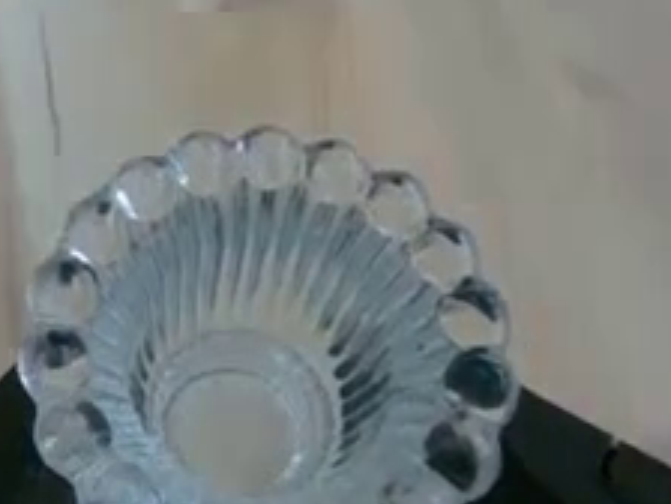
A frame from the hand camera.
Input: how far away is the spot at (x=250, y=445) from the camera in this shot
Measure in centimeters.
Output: Maybe 9.0 centimeters.
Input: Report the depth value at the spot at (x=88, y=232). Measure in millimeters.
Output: 82 millimeters or so.
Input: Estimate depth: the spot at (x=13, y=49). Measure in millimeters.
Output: I'd say 230 millimeters.
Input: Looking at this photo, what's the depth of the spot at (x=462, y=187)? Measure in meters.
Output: The camera is 0.240 meters from the spot at (x=462, y=187).
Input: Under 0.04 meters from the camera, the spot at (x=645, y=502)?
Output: no
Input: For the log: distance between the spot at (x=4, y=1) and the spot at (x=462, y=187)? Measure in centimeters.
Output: About 12.2 centimeters apart.
